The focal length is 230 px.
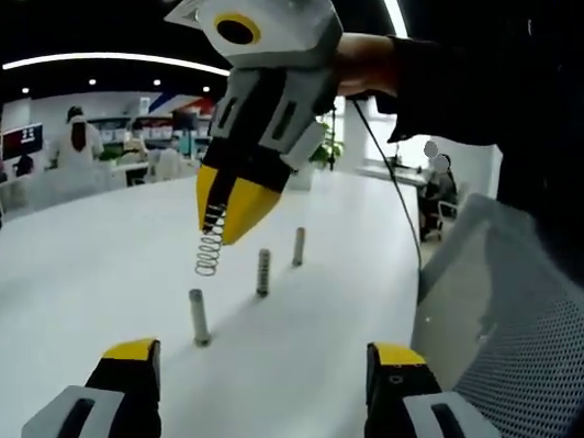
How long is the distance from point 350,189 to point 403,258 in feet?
2.611

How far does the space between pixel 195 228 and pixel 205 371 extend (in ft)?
1.196

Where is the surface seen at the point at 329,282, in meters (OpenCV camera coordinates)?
(0.053, 0.087, 0.311)

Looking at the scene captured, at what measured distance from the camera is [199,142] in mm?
4157

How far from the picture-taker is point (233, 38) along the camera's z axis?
0.348 ft

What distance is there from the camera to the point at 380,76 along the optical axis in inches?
6.51

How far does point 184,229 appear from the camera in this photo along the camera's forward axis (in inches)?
18.16

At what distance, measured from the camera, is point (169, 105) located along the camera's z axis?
429.0 centimetres

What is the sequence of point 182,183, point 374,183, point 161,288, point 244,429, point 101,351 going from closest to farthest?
point 244,429 < point 101,351 < point 161,288 < point 182,183 < point 374,183

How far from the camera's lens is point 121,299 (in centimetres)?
21.6

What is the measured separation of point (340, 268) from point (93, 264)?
41.0cm

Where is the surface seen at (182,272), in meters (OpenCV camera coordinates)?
(-0.154, 0.075, 0.297)

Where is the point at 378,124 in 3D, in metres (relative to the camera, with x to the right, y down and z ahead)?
(1.802, -1.956, 4.313)

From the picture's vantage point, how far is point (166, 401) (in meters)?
0.114

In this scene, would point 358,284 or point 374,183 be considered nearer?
point 358,284

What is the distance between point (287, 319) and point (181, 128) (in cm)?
442.6

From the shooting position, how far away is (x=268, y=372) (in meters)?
0.162

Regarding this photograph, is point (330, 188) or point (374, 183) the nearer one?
point (330, 188)

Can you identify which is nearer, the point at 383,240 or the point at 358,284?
the point at 358,284

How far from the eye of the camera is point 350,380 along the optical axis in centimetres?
15.7

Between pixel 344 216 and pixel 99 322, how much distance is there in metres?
0.608

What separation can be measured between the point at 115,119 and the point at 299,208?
4896 mm

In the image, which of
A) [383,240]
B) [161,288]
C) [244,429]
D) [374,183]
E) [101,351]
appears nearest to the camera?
[244,429]
